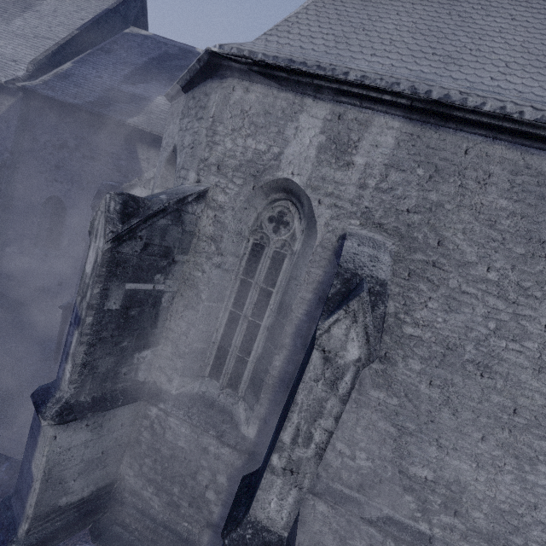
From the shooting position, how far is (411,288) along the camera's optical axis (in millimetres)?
3592

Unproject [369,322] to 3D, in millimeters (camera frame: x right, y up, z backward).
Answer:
(919, -473, -2590)

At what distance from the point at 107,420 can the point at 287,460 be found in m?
3.04

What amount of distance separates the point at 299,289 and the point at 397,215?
163cm

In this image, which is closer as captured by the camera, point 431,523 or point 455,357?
point 455,357

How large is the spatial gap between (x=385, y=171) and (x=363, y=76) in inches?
46.4

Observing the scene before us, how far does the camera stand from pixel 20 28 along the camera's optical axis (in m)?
9.93

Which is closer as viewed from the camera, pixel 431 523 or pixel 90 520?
pixel 431 523

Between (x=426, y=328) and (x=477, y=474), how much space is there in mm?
2003

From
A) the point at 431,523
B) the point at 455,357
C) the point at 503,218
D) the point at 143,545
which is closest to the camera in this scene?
the point at 503,218

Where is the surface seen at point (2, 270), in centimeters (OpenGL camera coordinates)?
(-1008, 8, -1016)

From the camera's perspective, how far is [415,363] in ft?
12.0

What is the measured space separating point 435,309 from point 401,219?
1243mm

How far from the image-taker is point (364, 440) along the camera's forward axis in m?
3.89

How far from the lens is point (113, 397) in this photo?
4211mm

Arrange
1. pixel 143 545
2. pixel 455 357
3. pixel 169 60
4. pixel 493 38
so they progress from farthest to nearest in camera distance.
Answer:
pixel 169 60
pixel 143 545
pixel 493 38
pixel 455 357

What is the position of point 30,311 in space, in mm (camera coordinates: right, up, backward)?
(-8731, -1396, -9820)

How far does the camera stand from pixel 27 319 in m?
9.35

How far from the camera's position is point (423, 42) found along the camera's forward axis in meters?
4.16

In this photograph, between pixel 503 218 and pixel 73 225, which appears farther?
pixel 73 225

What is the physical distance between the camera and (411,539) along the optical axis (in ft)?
12.1

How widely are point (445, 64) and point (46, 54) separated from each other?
1226 cm

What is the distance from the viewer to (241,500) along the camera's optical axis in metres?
3.38
